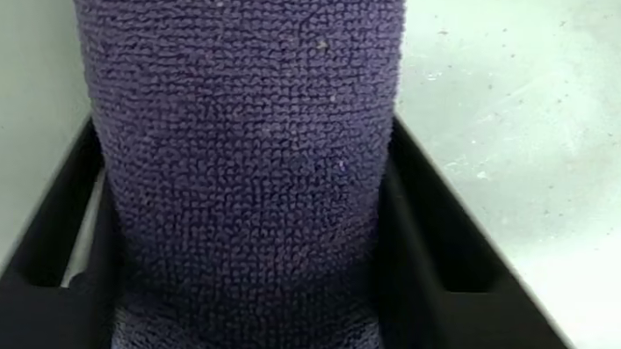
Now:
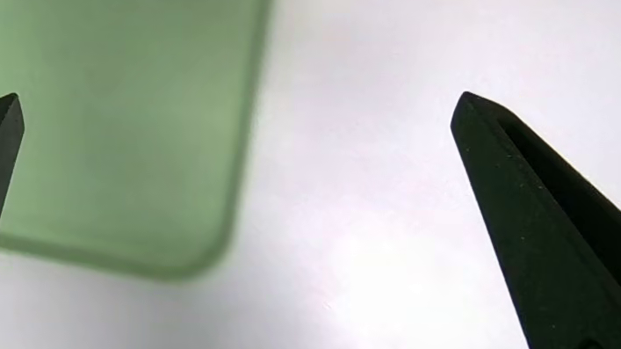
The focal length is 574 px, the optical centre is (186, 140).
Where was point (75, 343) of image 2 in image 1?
out of view
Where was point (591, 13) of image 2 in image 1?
out of view
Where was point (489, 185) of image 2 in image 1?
on the gripper
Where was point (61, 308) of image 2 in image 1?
out of view
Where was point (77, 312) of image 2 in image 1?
out of view
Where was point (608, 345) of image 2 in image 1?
on the gripper
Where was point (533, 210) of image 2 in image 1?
on the gripper
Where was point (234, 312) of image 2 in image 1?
out of view
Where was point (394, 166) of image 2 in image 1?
out of view
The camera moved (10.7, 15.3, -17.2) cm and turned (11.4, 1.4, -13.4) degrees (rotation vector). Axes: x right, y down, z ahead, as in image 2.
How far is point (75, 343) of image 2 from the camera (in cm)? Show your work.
Match in image 1: out of view, so can't triangulate
Depth ≈ 32.4 cm
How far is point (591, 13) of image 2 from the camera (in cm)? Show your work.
Match in image 1: out of view, so can't triangulate
Depth ≈ 29.9 cm
